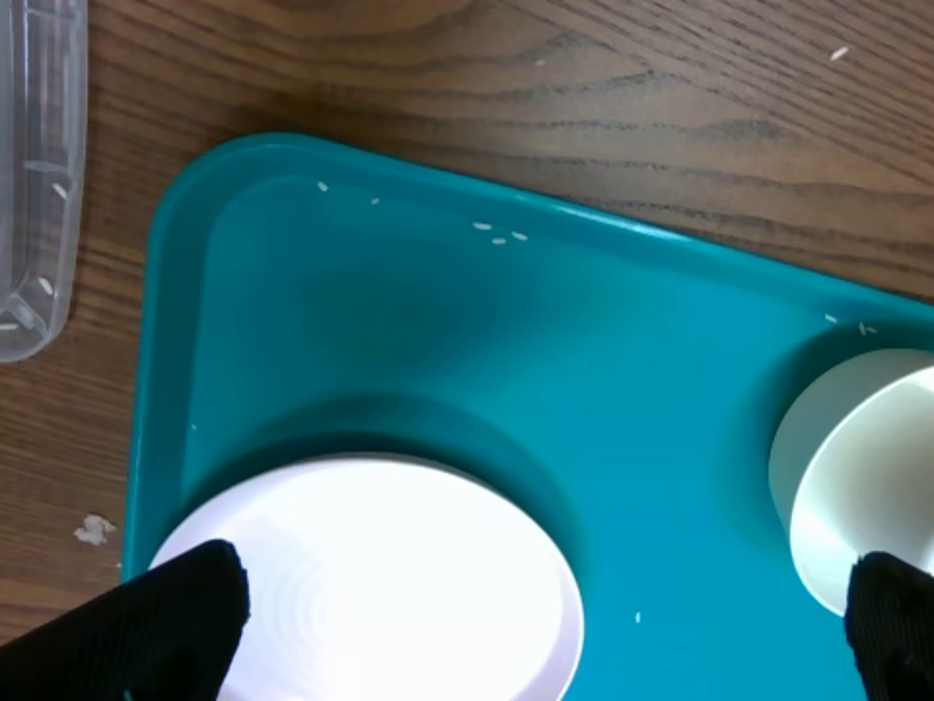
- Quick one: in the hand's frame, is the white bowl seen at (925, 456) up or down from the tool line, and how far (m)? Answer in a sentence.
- The TCP, moving up or down in gripper coordinates to center on the white bowl seen at (925, 456), needs to go 0.057 meters down.
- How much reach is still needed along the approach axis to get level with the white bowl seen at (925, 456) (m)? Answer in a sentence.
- For the fingertips to be even with the white bowl seen at (925, 456), the arm must advance 0.111 meters.
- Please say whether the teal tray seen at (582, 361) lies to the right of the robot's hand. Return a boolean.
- True
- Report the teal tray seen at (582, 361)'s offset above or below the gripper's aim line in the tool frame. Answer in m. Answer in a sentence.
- The up/down offset of the teal tray seen at (582, 361) from the tool axis, in the gripper frame, is 0.045 meters down.
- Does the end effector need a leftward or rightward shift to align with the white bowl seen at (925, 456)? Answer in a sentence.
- The side of the gripper that the white bowl seen at (925, 456) is on is the right.
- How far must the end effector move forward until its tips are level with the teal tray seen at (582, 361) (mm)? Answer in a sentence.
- The approach depth from the fingertips to the teal tray seen at (582, 361) is about 160 millimeters.
